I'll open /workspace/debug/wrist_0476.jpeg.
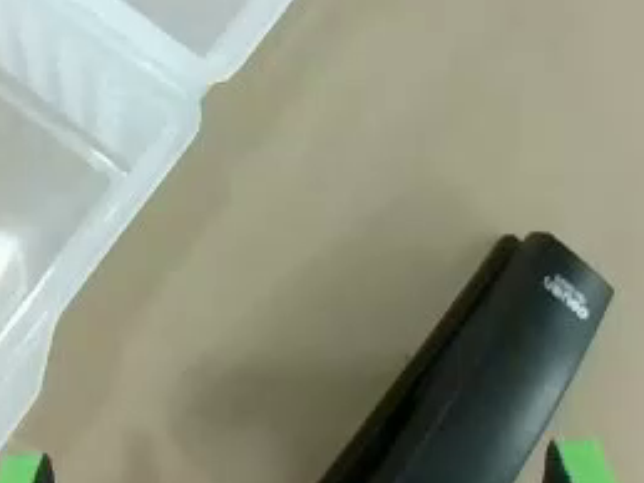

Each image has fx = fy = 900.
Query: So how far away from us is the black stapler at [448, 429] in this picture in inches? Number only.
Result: 8.9
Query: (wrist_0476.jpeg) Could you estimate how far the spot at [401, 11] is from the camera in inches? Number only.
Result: 10.9
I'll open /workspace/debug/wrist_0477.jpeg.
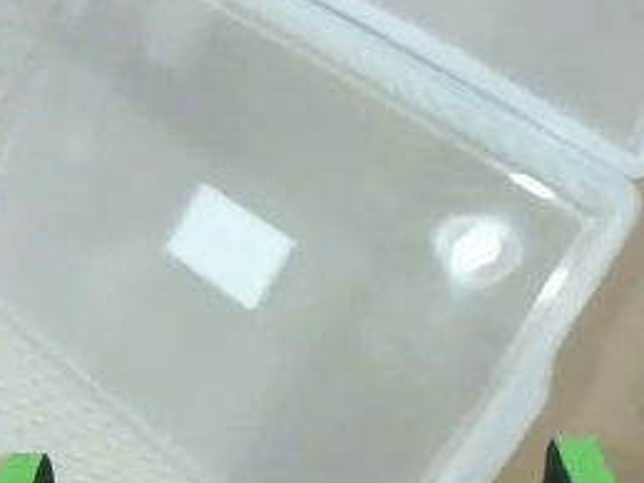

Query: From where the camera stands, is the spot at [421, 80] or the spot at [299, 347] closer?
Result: spot at [421, 80]
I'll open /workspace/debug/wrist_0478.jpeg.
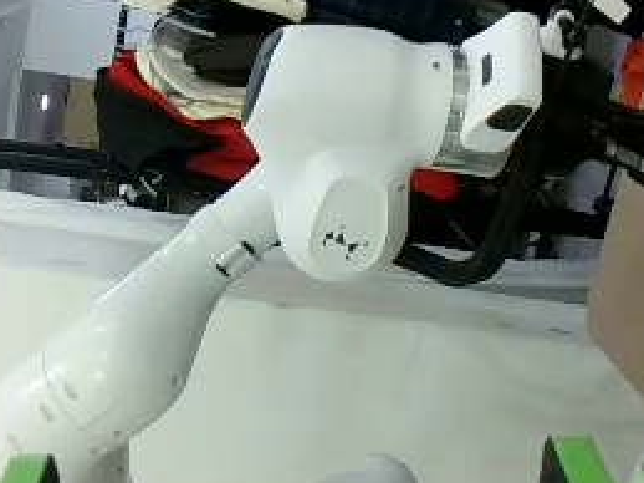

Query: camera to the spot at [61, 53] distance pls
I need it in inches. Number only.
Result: 224.6
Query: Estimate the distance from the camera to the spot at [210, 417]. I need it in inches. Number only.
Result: 75.2
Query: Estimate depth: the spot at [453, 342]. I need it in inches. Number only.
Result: 76.5
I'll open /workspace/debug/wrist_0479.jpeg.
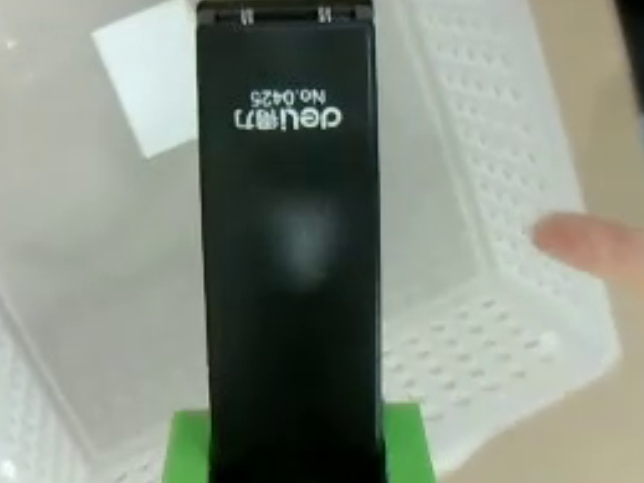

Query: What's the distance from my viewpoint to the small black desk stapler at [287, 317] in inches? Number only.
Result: 5.2
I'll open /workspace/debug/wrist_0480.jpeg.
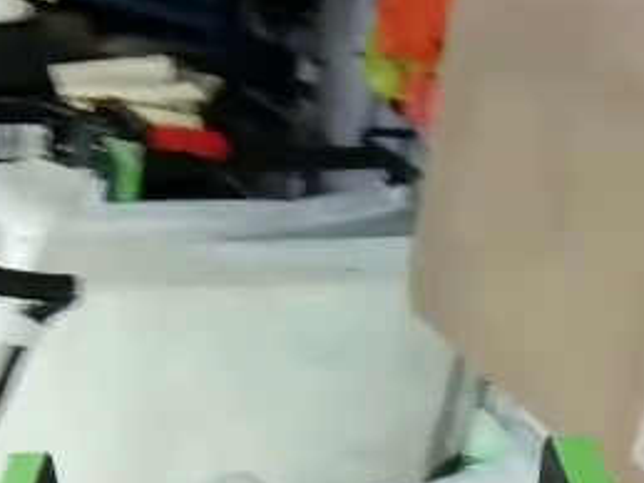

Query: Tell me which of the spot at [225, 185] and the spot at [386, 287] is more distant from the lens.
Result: spot at [225, 185]
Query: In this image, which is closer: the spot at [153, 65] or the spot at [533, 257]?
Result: spot at [533, 257]
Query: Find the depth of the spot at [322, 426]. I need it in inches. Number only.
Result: 85.6
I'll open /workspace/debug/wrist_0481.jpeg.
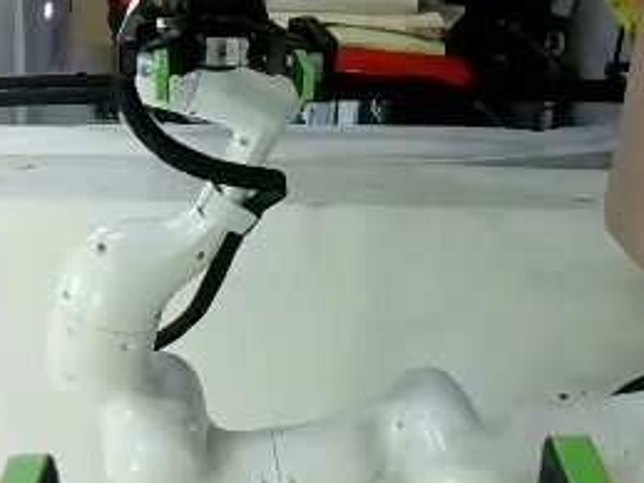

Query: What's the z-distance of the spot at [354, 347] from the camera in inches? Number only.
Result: 83.1
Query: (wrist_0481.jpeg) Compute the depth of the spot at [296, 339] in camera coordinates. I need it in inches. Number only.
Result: 81.8
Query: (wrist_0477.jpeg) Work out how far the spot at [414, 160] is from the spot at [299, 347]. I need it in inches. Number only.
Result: 3.5
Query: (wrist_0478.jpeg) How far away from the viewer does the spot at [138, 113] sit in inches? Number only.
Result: 77.0
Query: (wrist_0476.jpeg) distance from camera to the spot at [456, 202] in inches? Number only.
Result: 10.7
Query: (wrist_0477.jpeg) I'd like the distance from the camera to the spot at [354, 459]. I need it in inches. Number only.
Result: 14.0
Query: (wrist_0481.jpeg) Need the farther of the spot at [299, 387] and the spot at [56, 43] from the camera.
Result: spot at [56, 43]
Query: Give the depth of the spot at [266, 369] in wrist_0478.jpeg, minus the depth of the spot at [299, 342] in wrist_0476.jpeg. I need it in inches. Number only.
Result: 64.4
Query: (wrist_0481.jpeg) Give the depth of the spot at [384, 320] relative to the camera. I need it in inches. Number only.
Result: 82.2
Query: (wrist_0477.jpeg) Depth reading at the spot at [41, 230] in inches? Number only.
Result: 16.2
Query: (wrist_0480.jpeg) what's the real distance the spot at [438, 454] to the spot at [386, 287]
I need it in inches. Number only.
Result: 21.7
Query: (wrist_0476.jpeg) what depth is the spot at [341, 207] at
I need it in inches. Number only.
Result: 10.5
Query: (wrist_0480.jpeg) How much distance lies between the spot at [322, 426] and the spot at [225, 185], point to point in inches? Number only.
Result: 33.4
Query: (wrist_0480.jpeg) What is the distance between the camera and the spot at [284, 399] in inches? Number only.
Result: 82.7
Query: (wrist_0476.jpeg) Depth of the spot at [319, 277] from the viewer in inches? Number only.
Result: 10.3
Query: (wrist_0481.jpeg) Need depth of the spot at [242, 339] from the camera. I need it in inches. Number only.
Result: 81.1
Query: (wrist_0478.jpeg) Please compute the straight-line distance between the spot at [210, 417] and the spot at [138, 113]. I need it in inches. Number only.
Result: 26.9
